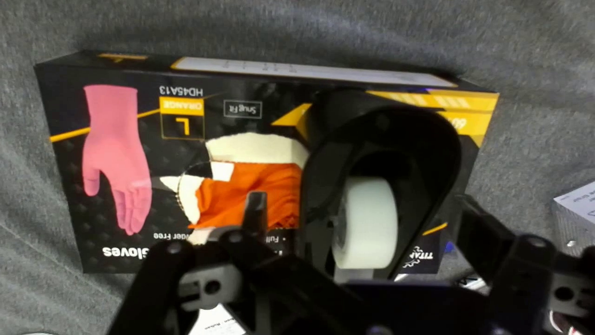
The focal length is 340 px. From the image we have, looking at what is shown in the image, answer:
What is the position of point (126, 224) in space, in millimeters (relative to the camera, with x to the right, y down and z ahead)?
(-103, 33, 206)

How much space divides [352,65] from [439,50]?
6.0 cm

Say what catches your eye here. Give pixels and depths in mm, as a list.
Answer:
- black box (121, 153): 187 mm
- black tape dispenser (418, 144): 134 mm

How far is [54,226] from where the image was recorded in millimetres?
267

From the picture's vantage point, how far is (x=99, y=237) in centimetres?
20.8

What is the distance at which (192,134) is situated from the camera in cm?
18.5

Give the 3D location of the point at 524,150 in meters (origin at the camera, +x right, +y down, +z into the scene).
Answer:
(0.182, -0.015, 0.275)

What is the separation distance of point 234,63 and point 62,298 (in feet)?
0.853

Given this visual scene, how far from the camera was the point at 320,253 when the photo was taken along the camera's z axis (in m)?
0.159

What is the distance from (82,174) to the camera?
19.1cm

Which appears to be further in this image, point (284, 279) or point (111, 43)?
point (111, 43)

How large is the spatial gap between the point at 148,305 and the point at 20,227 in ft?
0.836

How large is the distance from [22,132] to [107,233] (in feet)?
0.328

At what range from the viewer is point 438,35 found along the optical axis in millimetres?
228

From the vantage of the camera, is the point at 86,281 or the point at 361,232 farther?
the point at 86,281

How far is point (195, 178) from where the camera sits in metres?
0.195

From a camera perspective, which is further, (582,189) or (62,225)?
(582,189)

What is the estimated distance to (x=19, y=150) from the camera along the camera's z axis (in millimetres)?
238
